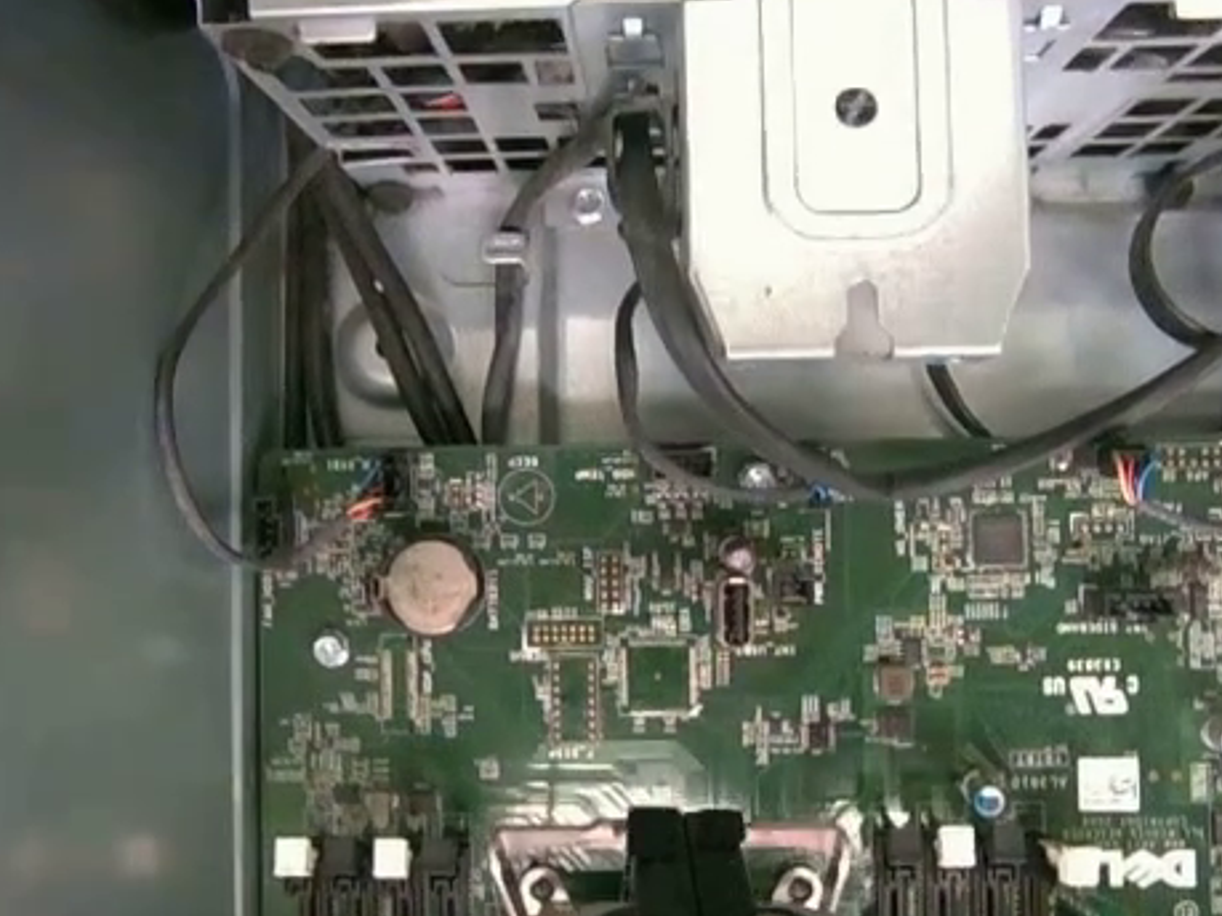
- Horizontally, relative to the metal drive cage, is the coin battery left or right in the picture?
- Left.
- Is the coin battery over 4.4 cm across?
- No.
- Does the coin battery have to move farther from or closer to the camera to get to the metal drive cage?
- Closer.
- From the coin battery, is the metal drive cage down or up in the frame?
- Up.
